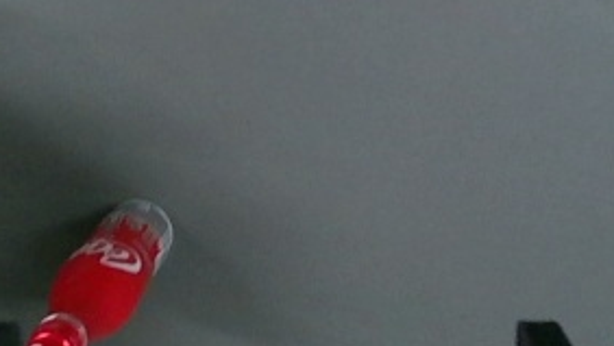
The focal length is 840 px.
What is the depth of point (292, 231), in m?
0.621
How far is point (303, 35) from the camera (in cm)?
60.2
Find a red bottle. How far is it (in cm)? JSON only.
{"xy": [101, 283], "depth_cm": 49.7}
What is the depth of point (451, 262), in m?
0.621
